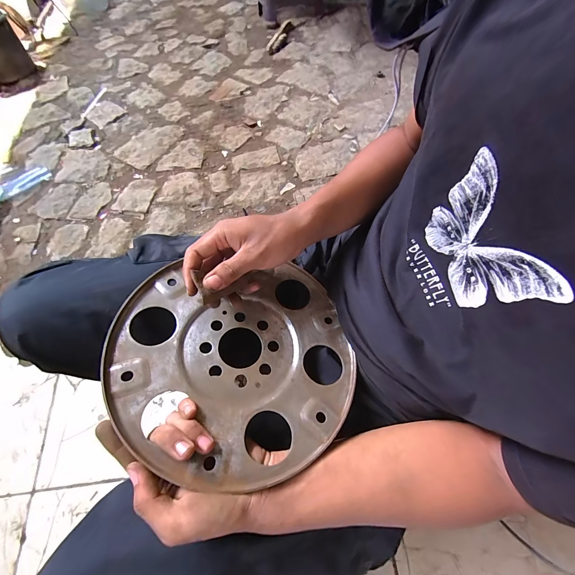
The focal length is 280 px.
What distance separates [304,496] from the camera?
25.7cm

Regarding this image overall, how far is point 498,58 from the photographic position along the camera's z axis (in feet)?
0.619

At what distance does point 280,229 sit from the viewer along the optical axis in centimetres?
30.5

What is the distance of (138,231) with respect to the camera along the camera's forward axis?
99.7 centimetres

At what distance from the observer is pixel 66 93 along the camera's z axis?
1.358 meters

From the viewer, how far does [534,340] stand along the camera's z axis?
0.195m

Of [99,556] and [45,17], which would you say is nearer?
[99,556]

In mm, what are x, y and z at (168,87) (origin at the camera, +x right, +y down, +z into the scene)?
(-576, -969, 1372)

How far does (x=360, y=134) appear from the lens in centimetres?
111.8

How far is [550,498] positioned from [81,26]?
2.632 metres

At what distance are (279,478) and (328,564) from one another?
0.359ft

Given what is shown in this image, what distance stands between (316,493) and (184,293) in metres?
0.250

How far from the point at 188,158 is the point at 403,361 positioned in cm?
114.6

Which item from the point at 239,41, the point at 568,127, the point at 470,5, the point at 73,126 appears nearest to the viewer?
the point at 568,127

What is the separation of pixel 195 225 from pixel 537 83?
95.5 cm

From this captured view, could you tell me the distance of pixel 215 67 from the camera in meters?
1.403

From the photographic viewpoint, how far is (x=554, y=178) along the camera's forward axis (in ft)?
0.538

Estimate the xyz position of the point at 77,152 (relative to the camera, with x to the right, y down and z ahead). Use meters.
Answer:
(-0.870, -0.559, 1.176)

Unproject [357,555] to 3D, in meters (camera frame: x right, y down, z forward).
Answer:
(0.074, 0.282, 0.298)

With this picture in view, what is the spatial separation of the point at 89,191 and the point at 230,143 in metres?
0.576

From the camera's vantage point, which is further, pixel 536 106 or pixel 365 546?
pixel 365 546

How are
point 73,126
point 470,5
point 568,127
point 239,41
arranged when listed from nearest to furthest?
1. point 568,127
2. point 470,5
3. point 73,126
4. point 239,41
